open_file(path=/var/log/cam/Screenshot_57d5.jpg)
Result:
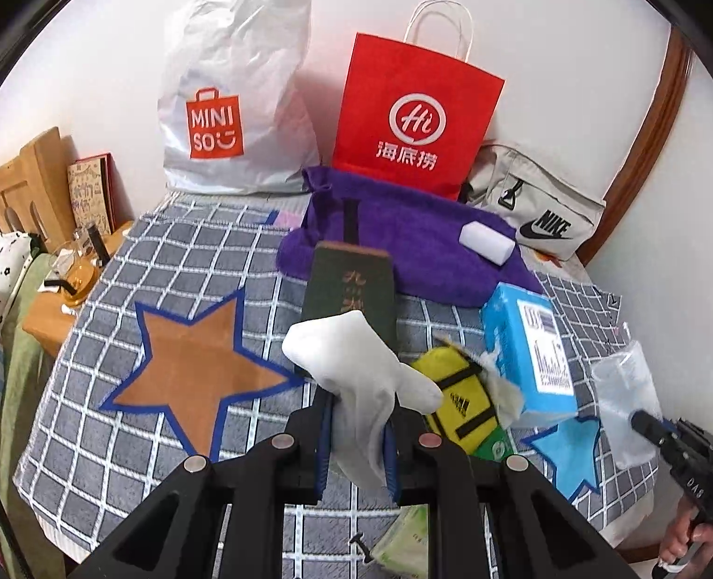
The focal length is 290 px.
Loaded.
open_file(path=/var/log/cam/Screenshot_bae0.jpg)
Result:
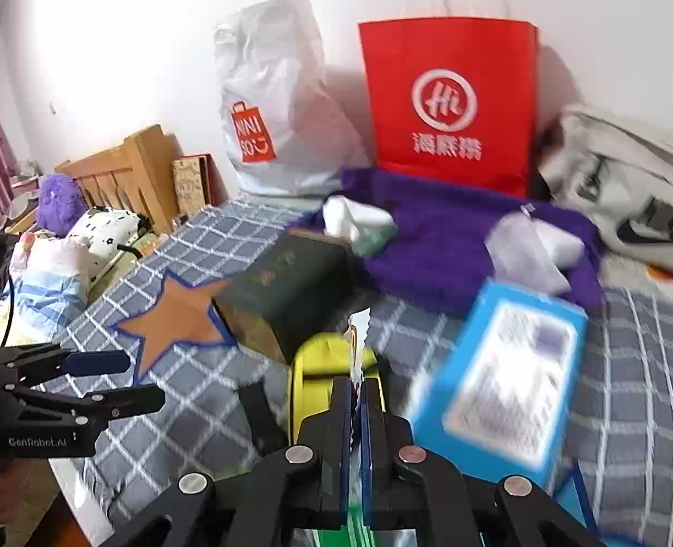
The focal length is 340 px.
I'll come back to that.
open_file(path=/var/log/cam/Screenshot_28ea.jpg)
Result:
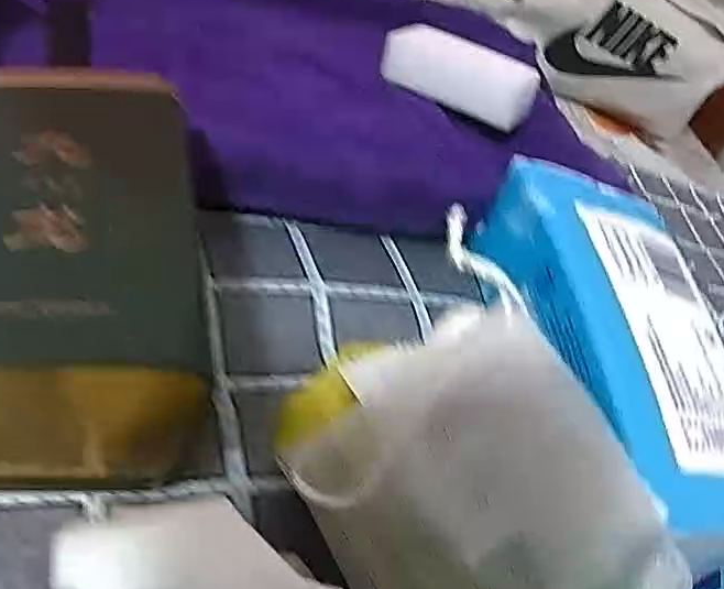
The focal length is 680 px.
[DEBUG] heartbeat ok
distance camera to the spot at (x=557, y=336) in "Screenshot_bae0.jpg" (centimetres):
20
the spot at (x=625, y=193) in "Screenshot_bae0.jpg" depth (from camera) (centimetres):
29
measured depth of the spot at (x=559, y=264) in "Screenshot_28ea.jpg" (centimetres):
24
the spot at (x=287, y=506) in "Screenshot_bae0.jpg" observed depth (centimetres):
6
